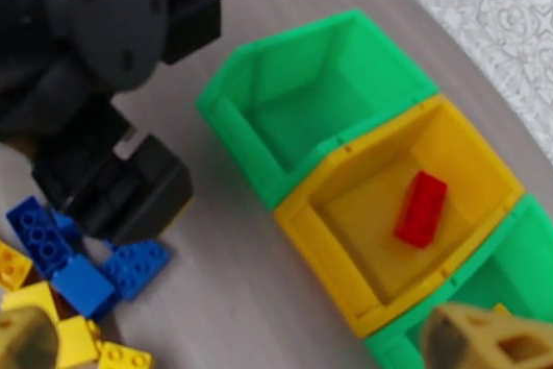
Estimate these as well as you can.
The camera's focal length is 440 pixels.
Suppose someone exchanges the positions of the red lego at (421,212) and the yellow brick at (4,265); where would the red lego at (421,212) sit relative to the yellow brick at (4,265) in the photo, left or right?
left
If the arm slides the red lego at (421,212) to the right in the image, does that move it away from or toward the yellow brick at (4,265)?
away from
